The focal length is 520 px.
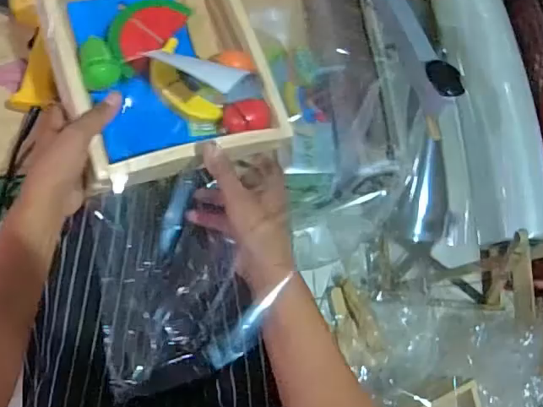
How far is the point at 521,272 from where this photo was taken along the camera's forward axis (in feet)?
2.533

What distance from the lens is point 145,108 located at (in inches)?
20.00

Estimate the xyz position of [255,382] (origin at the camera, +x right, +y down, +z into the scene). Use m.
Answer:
(-0.012, 0.184, 0.519)

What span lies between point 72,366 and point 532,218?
0.703 metres

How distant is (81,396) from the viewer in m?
0.471

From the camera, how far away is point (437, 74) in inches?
19.19

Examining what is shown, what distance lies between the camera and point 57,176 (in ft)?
1.335

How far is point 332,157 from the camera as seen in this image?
0.696 meters

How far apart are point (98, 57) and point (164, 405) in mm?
367

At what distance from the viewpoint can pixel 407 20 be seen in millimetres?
554

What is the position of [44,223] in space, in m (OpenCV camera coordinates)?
(-0.185, 0.015, 0.398)

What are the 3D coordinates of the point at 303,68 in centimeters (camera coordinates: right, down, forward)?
(5.0, -18.4, 70.0)

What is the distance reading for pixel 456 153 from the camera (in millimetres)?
879

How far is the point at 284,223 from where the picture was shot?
46.2 cm

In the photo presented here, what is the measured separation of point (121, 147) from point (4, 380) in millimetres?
250
